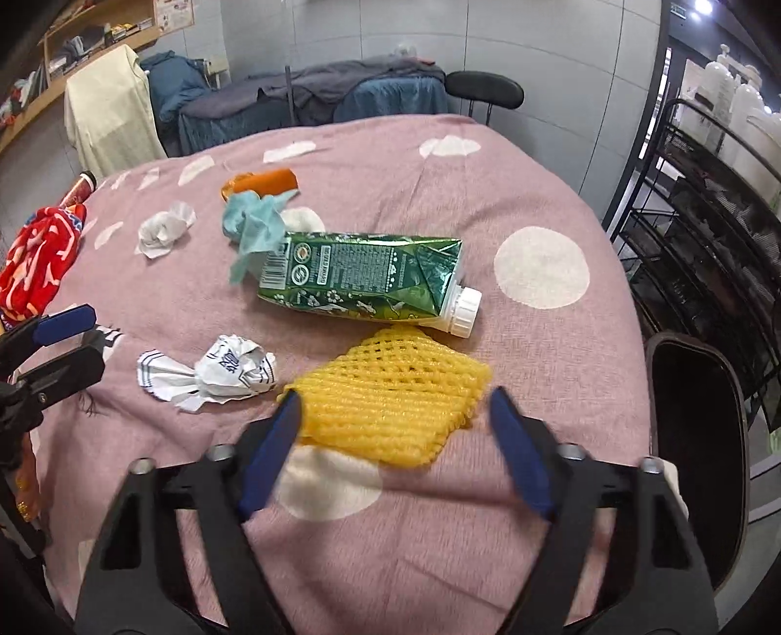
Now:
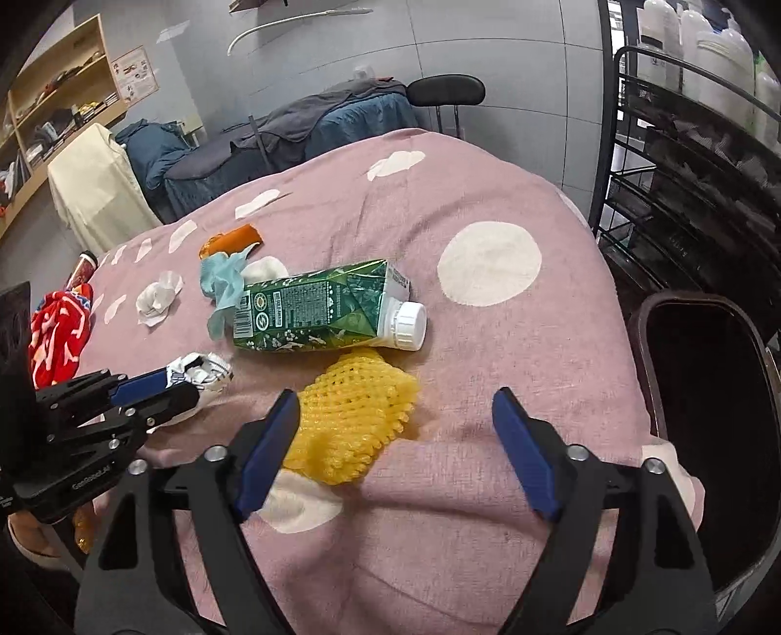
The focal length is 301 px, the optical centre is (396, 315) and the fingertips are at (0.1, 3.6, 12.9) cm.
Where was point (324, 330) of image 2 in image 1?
[378, 299]
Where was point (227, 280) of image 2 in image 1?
[264, 221]
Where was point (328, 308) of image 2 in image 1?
[388, 276]
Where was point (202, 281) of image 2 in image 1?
[225, 218]
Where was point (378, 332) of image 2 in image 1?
[440, 312]
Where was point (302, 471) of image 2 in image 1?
[350, 450]
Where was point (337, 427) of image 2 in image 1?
[394, 407]
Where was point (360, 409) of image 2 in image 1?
[422, 391]
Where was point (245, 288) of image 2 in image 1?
[286, 235]
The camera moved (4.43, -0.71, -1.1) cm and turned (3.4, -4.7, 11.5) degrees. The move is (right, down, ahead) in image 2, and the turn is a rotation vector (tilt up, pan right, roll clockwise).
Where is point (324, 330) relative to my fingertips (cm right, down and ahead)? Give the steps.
Match in image 1: (378, 299)
Lens distortion: small
Without the rotation = (378, 299) rotated by (-3.4, 4.7, -11.5) degrees = (402, 318)
Parallax in x = 402 − 324 = 78 px
Pixels from centre = 402 − 396 = 6 px
Depth = (focal length × move right − pixels from centre × move ahead) ÷ parallax = (301 × 4.43 − 6 × (-1.1)) ÷ 78 = (1333.43 − (-6.6)) ÷ 78 = 1340.03 ÷ 78 = 17.2 cm
Right of the camera = (x − centre x) × depth ÷ focal length = (324 − 396) × 17.2 ÷ 301 = -4.1 cm
Down from the camera = (y − centre y) × depth ÷ focal length = (330 − 315) × 17.2 ÷ 301 = 0.9 cm
Offset = (right, down, depth) − fingertips = (-4.1, 0.9, 17.2) − (0.1, 3.6, 12.9) = (-4.2, -2.7, 4.3) cm
Would the fingertips close on that exact spot? no
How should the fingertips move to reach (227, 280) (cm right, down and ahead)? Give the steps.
Match in image 1: (264, 221)
Lens distortion: too large to triangulate
Depth ≈ 19.5 cm
Right of the camera ≈ -12.3 cm
Down from the camera ≈ -2.6 cm
Offset = (right, down, depth) − fingertips = (-12.3, -2.6, 19.5) − (0.1, 3.6, 12.9) = (-12.4, -6.2, 6.6) cm
Would the fingertips close on that exact spot? no
